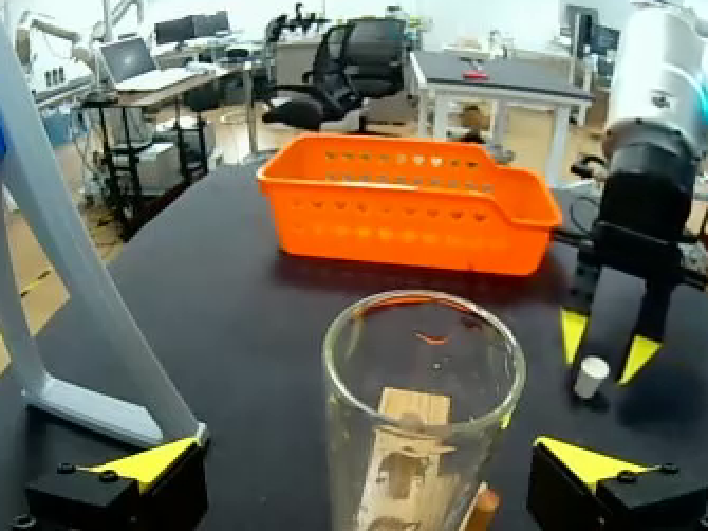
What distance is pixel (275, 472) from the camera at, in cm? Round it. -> 25 centimeters
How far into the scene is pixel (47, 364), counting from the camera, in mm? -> 315 millimeters
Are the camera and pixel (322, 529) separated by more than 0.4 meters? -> no
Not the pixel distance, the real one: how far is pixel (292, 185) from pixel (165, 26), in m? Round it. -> 5.84 meters
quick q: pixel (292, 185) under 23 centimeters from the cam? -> no
